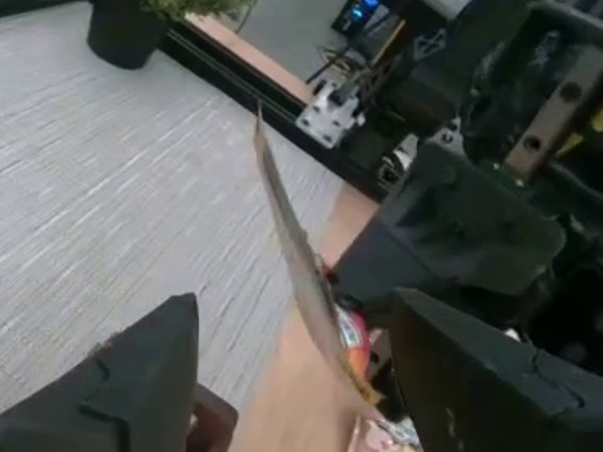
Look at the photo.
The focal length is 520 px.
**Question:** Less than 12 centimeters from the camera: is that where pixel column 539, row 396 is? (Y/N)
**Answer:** Y

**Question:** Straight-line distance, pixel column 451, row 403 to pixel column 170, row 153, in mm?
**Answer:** Around 401 millimeters, point to point.

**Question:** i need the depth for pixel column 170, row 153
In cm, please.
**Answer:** Its depth is about 44.8 centimeters.

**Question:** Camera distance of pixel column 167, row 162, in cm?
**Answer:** The depth is 43.4 centimeters.

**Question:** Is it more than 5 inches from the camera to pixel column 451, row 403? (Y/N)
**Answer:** N

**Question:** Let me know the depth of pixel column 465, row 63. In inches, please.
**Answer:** Around 20.2 inches.

